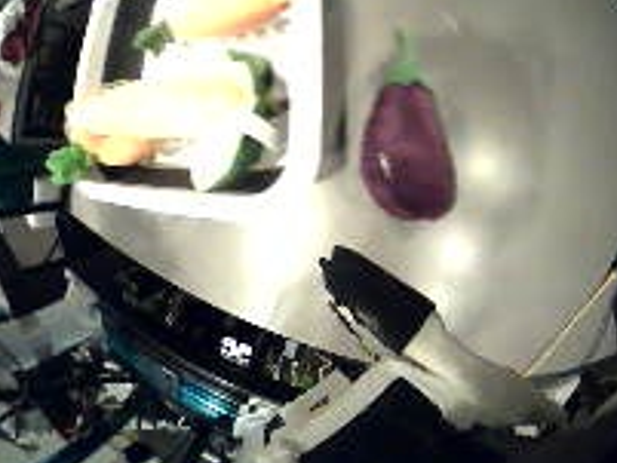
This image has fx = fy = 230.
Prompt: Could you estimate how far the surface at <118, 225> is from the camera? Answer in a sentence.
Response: The surface at <118, 225> lies at roughly 36.2 cm from the camera.

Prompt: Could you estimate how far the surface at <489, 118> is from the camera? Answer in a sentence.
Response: The surface at <489, 118> lies at roughly 22.0 cm from the camera.

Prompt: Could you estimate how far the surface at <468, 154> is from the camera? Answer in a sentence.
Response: The surface at <468, 154> lies at roughly 23.7 cm from the camera.

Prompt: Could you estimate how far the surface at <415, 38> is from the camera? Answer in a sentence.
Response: The surface at <415, 38> lies at roughly 20.7 cm from the camera.

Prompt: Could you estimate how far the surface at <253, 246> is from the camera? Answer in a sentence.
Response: The surface at <253, 246> lies at roughly 31.4 cm from the camera.

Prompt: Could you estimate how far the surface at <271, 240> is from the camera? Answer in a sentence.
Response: The surface at <271, 240> lies at roughly 30.7 cm from the camera.

